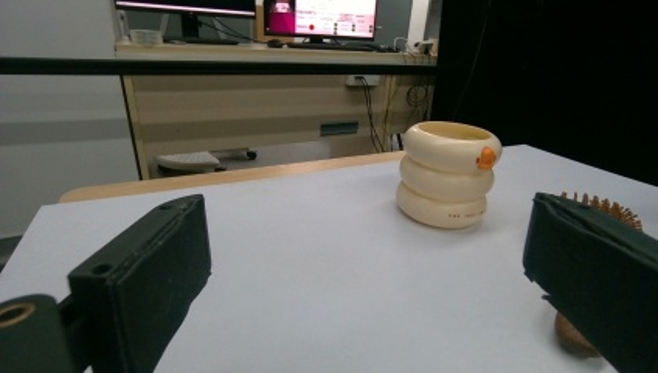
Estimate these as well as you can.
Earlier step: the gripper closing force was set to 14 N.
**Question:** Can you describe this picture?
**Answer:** Two dark gripper jaws frame a white tabletop holding a cream ringed container and a partly hidden brown brush, with computer monitors on a desk behind.

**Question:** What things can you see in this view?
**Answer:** Cream ringed container, spiky brown brush, white tabletop, gripper jaws, monitors, cables

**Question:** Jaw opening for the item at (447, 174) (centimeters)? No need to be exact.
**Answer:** I'd say 10 cm.

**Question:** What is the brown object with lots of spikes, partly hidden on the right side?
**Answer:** It looks like a wooden hairbrush.

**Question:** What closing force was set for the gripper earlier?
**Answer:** 14 N

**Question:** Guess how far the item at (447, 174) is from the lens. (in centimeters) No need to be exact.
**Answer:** Its depth is about 34 cm.

